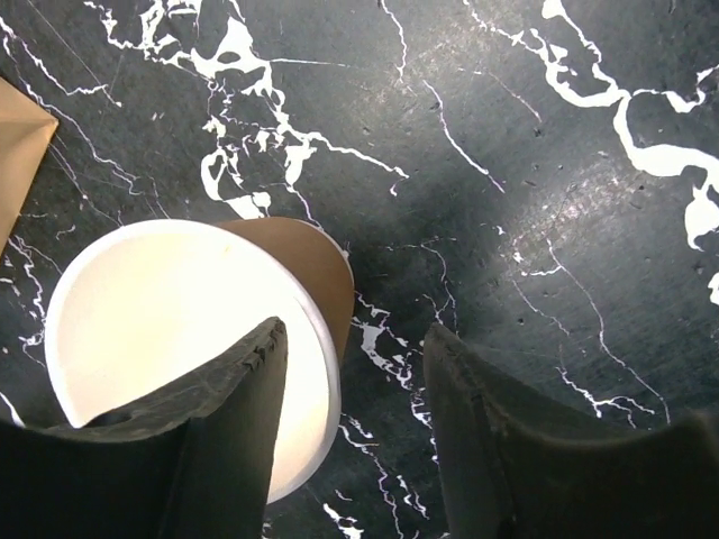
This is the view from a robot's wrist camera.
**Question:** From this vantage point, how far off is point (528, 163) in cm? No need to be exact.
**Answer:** Close to 19 centimeters.

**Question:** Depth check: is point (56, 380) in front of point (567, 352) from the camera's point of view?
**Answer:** yes

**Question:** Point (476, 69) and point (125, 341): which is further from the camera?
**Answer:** I think point (476, 69).

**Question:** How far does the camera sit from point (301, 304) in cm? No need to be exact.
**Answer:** About 12 centimeters.

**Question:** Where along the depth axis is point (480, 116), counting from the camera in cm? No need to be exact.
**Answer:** Roughly 19 centimeters from the viewpoint.

